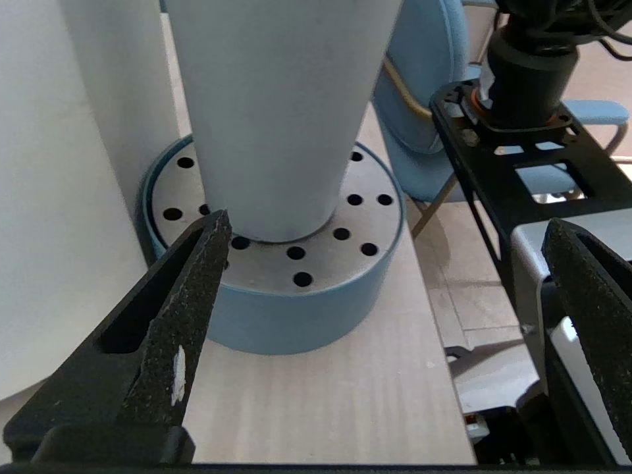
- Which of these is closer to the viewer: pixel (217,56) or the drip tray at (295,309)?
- Pixel (217,56)
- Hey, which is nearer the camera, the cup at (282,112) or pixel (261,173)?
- The cup at (282,112)
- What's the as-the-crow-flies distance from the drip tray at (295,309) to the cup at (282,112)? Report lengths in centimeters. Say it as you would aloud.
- Eight centimetres
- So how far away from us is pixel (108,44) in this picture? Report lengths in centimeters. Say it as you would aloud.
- Fourteen centimetres
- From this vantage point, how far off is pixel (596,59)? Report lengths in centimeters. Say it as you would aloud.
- One hundred thirty-five centimetres
